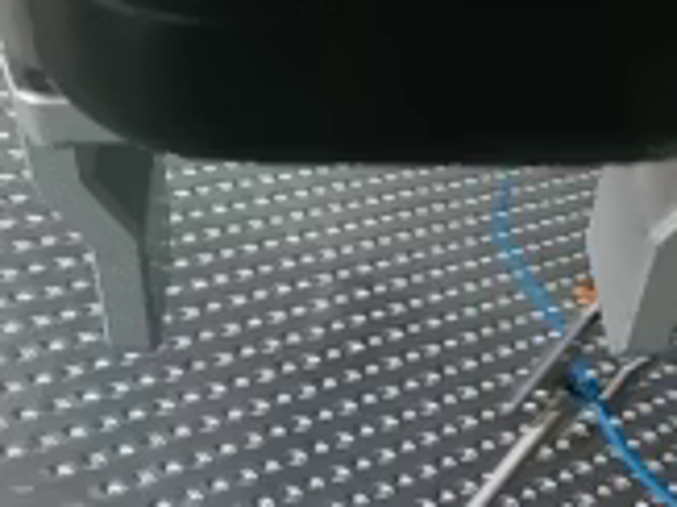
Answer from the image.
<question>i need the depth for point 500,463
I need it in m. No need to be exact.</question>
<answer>Point 500,463 sits about 0.58m away.</answer>
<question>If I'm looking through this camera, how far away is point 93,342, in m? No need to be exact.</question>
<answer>Roughly 0.53m from the viewpoint.</answer>
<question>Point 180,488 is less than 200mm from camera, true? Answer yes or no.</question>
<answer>No.</answer>
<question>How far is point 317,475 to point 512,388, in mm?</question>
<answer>Straight line: 137mm.</answer>
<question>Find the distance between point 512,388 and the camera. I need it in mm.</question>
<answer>Approximately 622mm.</answer>
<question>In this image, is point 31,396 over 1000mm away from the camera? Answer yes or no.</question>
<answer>No.</answer>
